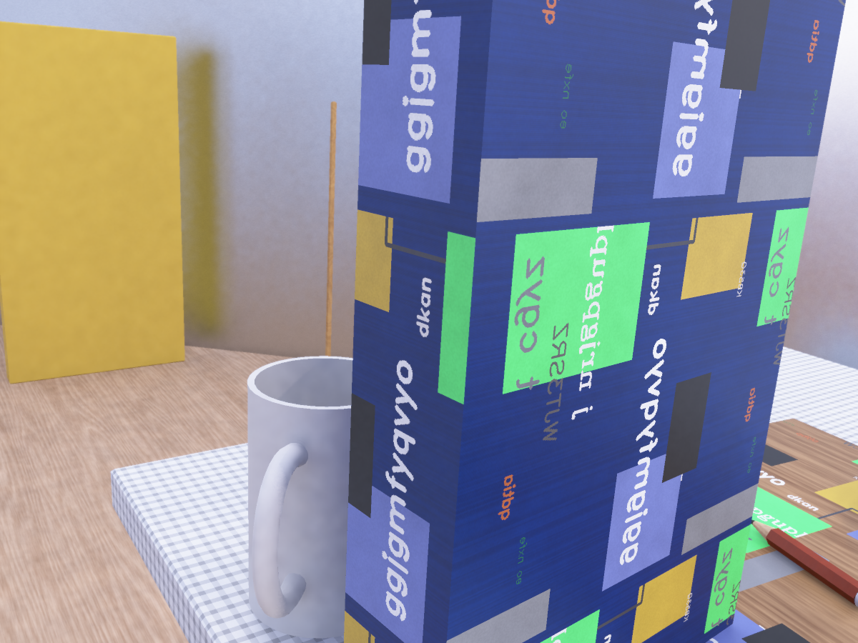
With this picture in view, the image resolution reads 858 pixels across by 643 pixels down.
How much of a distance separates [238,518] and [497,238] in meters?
0.30

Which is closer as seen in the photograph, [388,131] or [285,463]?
[388,131]

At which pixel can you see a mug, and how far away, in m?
(306,496), 0.338 m

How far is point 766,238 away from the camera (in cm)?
30.9

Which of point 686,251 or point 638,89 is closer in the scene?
point 638,89

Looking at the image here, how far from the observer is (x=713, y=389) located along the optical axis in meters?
0.31

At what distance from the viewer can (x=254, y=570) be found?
309 mm

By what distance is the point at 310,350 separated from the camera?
2.94 meters

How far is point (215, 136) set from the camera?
110.00 inches

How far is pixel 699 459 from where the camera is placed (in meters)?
0.32

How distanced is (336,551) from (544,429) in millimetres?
139

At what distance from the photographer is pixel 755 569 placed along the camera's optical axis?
425mm

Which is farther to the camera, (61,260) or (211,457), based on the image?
(61,260)

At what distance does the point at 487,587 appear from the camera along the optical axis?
24.9 cm

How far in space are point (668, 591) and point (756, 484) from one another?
67mm

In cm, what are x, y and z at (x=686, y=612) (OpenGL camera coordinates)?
(10.9, -12.4, -34.3)

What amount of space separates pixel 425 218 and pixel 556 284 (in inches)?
1.72

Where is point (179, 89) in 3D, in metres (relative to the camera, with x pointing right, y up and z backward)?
(-0.857, 0.796, -2.774)
